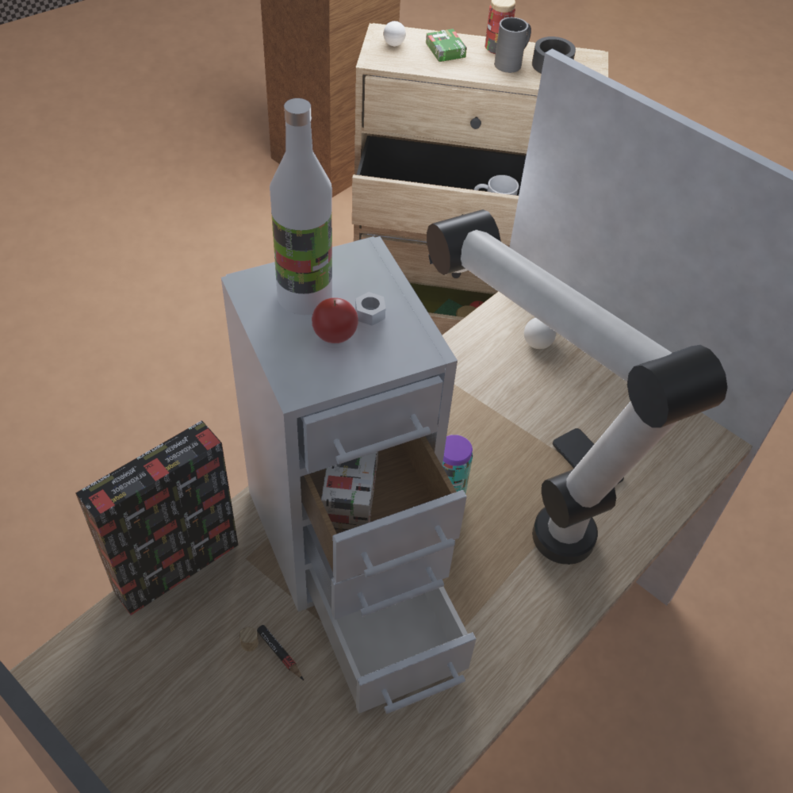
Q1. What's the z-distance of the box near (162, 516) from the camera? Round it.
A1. 5 ft

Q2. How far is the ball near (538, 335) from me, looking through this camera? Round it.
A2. 6 ft

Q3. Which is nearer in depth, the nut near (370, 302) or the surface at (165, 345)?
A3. The nut near (370, 302)

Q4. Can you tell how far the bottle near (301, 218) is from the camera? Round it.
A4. 4 ft

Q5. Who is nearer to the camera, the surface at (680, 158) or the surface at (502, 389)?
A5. The surface at (680, 158)

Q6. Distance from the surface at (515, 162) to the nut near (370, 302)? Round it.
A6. 4 ft

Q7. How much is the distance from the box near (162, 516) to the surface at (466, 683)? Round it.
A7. 2 ft

